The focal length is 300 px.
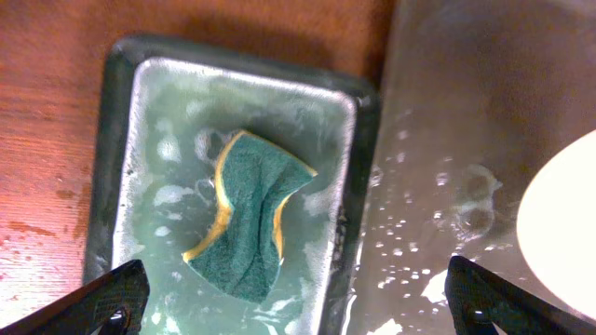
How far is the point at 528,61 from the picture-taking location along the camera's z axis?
28.8 centimetres

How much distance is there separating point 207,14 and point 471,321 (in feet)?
0.83

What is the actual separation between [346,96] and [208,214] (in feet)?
0.49

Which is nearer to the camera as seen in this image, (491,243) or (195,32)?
(195,32)

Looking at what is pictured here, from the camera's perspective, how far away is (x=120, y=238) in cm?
23.3

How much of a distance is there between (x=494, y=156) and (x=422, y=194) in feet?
0.27

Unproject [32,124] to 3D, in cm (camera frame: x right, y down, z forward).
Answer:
(-19.6, -3.2, 21.9)

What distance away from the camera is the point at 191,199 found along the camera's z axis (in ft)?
0.79

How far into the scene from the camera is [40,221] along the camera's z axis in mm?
226

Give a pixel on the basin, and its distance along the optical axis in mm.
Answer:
[105, 177], 221 mm

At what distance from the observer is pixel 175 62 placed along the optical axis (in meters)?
0.23

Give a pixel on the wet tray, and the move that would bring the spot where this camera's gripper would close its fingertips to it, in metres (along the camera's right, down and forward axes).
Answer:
(438,140), offset (0.129, -0.060, 0.183)

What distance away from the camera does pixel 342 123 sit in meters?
0.25

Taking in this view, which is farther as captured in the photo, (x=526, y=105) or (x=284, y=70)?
(x=526, y=105)

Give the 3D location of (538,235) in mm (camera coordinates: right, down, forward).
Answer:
(243, 69, 304)

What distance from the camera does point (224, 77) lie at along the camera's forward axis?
0.769 feet

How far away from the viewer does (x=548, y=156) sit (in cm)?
30.2

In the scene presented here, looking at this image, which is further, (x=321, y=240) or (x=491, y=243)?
(x=491, y=243)

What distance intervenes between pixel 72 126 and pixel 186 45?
10.6 centimetres
